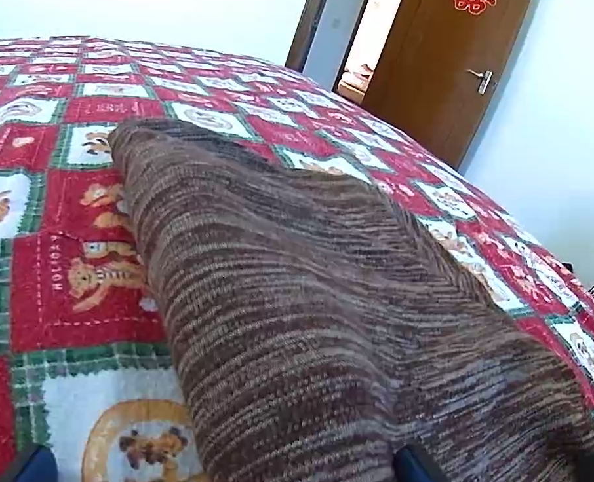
Query: How far does the camera sit from the wooden door @ [450, 37] (inches)?
Result: 84.2
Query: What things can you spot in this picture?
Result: A brown striped knit garment, a red, white and green patterned bed cover with bears, a brown door with a metal handle and a red decoration, pale walls, and dark gripper tips.
Query: Which one's further back, the spot at [522, 285] or the spot at [495, 52]?
Result: spot at [495, 52]
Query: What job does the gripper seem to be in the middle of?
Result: It seems to be handling or folding a brown knit garment laid on a bed.
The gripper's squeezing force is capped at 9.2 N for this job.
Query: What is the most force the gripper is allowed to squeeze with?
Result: 9.2 N
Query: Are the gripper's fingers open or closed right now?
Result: Open
Query: Depth of the brown striped knit garment @ [319, 358] from the viewer (inches)?
Result: 3.8
Query: Calculate the distance from the wooden door @ [450, 37] to the brown striped knit garment @ [319, 358]. In inches, please.
Result: 103.2
